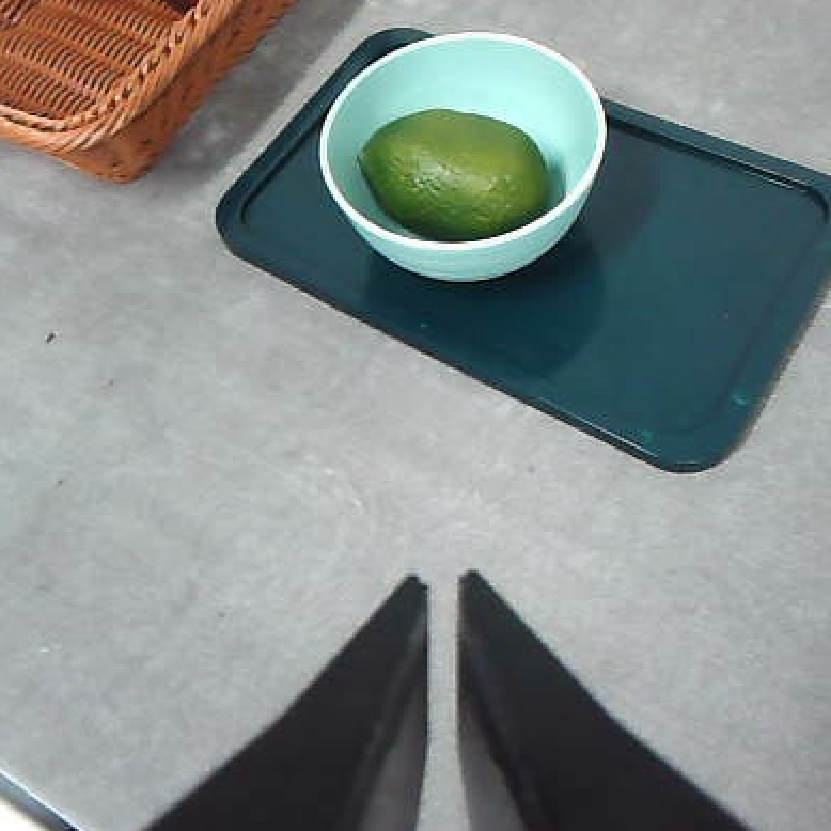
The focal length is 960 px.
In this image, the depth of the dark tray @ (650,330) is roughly 16 inches.
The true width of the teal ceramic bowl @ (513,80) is 5 inches.
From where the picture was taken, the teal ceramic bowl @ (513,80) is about 17 inches away.
